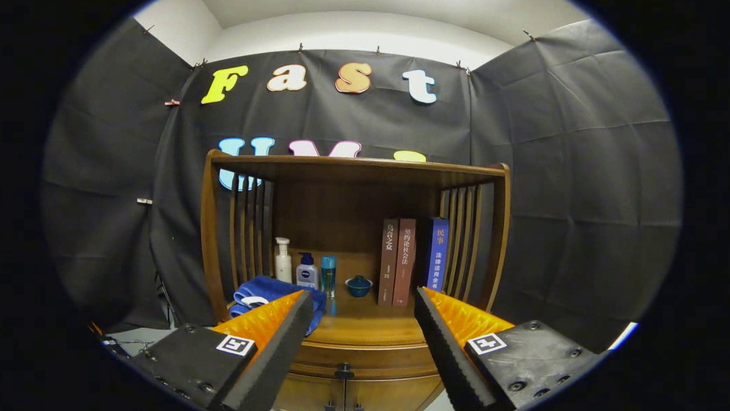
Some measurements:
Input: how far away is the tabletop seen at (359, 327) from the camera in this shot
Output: Its depth is about 0.406 metres.
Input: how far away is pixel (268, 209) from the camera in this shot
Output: Its depth is about 0.644 metres.
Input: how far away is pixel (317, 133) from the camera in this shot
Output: Its depth is about 0.994 metres.
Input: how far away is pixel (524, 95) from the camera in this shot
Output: Its depth is about 0.728 metres.
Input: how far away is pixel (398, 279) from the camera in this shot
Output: Its depth is about 0.514 metres.
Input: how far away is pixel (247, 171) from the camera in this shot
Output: Its depth is about 0.424 metres.
